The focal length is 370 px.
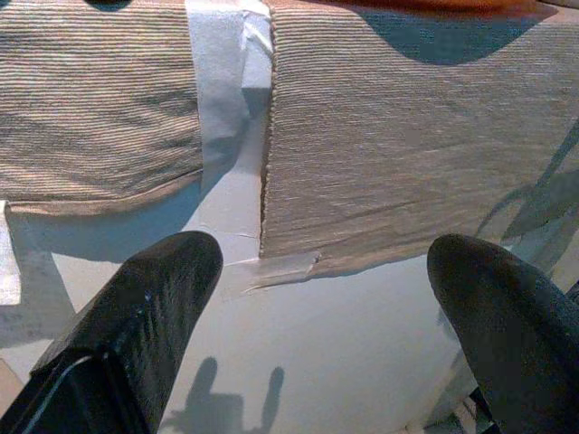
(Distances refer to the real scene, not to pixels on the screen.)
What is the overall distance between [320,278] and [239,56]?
21.1 centimetres

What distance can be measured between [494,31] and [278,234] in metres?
0.17

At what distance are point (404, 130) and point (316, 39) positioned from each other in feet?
0.27

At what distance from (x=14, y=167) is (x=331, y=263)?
0.22 metres

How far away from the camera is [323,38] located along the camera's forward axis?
16.8 centimetres

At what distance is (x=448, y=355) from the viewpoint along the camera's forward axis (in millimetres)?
570

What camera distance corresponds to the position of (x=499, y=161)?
0.28 m

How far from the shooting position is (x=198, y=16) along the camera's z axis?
14.8 cm

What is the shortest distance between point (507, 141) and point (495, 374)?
0.23m

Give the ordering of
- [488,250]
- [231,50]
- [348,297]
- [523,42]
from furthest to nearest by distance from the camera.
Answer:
[348,297], [523,42], [231,50], [488,250]

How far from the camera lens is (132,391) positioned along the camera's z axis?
0.06 metres

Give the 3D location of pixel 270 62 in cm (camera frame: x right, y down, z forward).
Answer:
(-1.0, -7.1, 16.9)

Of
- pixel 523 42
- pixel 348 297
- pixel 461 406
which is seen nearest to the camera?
pixel 523 42

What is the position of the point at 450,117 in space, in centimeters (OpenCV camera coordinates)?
(9.7, -6.2, 22.5)

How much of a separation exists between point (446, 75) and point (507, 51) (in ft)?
0.13

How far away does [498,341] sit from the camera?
0.239 feet

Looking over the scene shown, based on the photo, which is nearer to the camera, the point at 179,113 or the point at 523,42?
the point at 179,113

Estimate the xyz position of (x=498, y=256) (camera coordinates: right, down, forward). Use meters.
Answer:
(0.045, 0.008, 0.080)

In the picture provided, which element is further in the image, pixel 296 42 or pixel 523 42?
pixel 523 42

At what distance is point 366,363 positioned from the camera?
0.50m

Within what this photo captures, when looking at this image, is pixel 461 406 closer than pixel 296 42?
No

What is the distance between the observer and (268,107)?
0.18 m

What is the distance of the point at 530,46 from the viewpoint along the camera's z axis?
20.9cm
